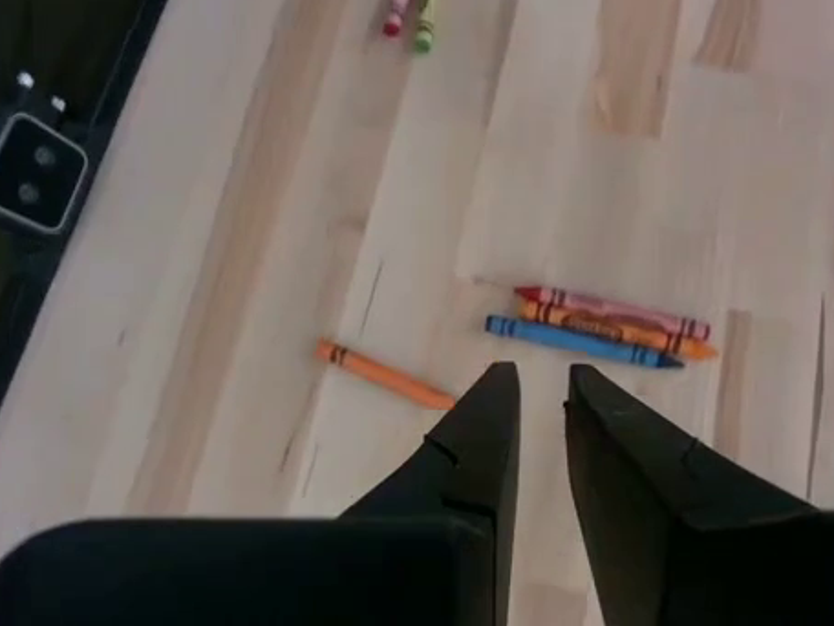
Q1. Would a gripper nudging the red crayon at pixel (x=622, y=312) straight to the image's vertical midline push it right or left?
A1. Left

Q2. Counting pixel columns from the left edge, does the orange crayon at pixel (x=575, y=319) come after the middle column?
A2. Yes

